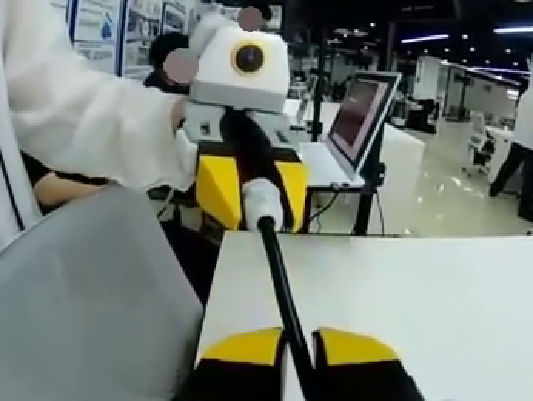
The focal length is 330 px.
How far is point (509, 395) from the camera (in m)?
0.327
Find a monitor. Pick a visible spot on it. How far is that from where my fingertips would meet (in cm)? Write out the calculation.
Where the fingertips would meet: pixel (313, 334), depth ~ 12.5 cm
Monitor: pixel (361, 117), depth ~ 75.7 cm
Ahead = object depth - fingertip depth = 75.7 - 12.5 = 63.2 cm
Right of the fingertips ~ 13.3 cm
Down from the fingertips ~ -22.3 cm
Distance = sqrt(ahead**2 + right**2 + down**2) = sqrt(63.2**2 + 13.3**2 + (-22.3)**2) = 68.3 cm
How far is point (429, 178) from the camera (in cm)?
398.8
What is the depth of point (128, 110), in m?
0.297
